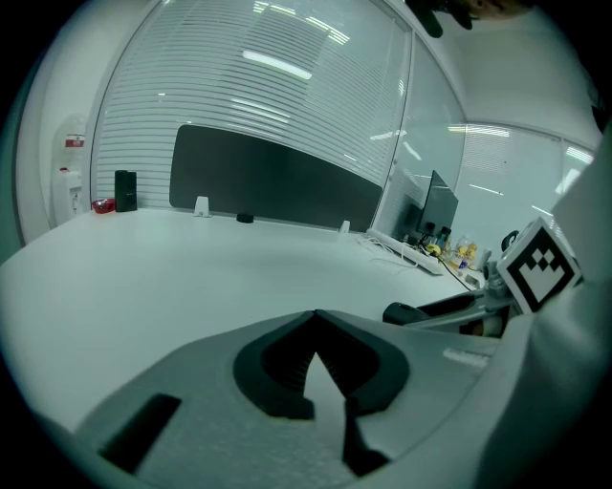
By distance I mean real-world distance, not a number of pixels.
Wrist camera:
- point-to-point distance point (281,258)–point (278,277): 6.2 centimetres
- point (206,284) distance from lens: 15.9 centimetres
- point (281,258) distance to camera: 27.7 centimetres
- deeper of point (257,128) and point (218,254): point (257,128)
- point (218,254) to point (257,128) dist: 39.2 centimetres
- point (353,288) observed depth: 23.9 centimetres
- farther from camera (point (235,115) vs point (278,277)): point (235,115)
- distance from point (235,115) to point (206,284): 46.4 centimetres
